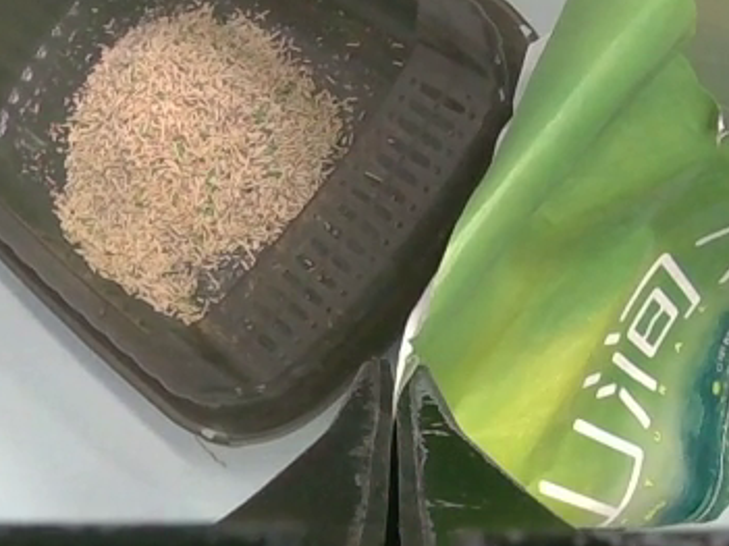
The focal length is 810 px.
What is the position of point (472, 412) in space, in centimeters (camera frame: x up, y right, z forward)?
(-2.9, 2.3, 16.8)

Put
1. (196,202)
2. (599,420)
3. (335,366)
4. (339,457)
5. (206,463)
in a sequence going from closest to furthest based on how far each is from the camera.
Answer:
1. (339,457)
2. (599,420)
3. (335,366)
4. (206,463)
5. (196,202)

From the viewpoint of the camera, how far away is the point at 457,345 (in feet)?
0.520

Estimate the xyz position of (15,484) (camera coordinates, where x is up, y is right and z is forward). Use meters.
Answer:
(-0.120, -0.198, 0.467)

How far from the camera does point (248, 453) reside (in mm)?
428

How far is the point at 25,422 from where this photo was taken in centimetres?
47.7

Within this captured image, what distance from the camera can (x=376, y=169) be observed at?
38.4 centimetres

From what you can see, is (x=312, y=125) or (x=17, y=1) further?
(x=17, y=1)

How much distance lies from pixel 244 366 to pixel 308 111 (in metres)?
0.163

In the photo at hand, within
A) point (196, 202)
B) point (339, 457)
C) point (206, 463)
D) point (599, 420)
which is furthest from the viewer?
point (196, 202)

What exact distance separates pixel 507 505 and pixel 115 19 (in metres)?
0.496

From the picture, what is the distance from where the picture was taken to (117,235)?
1.578 feet

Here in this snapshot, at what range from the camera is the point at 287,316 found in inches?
14.72

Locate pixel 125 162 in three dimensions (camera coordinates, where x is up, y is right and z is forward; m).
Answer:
(0.065, -0.141, 0.489)

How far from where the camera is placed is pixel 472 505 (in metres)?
0.082

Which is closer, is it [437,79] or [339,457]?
[339,457]

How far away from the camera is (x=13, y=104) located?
20.16 inches

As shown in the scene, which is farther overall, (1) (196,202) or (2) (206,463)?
(1) (196,202)

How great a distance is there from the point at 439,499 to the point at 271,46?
425 mm

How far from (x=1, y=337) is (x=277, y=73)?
230 mm

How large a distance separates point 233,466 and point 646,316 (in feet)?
0.909

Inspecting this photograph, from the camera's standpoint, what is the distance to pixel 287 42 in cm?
47.4

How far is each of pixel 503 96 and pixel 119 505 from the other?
0.970 ft
